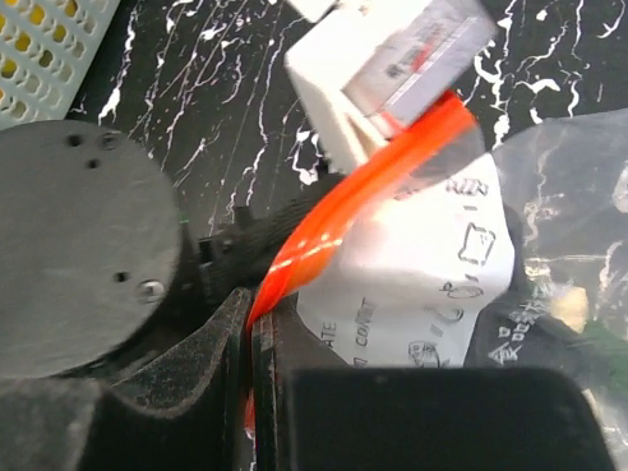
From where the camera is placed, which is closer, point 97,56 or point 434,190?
point 434,190

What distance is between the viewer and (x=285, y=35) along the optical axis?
0.372m

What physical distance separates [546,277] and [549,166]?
2.56 inches

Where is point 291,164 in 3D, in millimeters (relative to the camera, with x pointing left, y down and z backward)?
(16, -49, -347)

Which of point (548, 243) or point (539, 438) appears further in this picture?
point (548, 243)

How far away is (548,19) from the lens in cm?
31.9

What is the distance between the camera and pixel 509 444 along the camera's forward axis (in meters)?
0.034

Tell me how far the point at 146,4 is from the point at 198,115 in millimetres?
126

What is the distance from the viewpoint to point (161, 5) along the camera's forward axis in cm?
41.4

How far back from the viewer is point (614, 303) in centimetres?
27.0

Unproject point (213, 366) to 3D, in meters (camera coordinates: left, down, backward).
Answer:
(0.017, 0.022, -0.084)

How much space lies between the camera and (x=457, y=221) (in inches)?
5.88

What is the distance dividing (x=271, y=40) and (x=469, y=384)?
375 mm

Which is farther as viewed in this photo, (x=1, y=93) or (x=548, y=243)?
(x=1, y=93)

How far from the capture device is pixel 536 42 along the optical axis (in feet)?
1.044

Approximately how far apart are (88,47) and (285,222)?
0.315 meters

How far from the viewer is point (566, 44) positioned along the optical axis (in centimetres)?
31.3

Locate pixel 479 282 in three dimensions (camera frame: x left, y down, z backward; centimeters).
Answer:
(-4.9, 1.4, -15.1)

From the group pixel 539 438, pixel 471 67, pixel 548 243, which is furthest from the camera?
pixel 471 67

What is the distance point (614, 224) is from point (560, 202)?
0.029 m

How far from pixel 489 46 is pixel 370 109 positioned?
23.0 cm

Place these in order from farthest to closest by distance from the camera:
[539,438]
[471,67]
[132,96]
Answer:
[132,96]
[471,67]
[539,438]

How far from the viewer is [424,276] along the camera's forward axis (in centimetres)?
14.8
